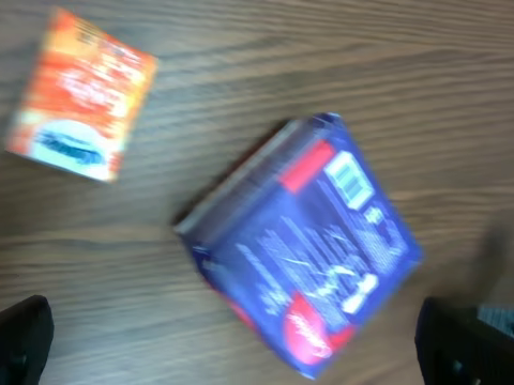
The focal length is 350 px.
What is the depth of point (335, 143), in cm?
20.1
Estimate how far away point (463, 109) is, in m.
0.311
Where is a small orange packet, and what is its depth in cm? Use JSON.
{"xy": [92, 78], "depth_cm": 17.5}
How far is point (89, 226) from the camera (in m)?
0.215
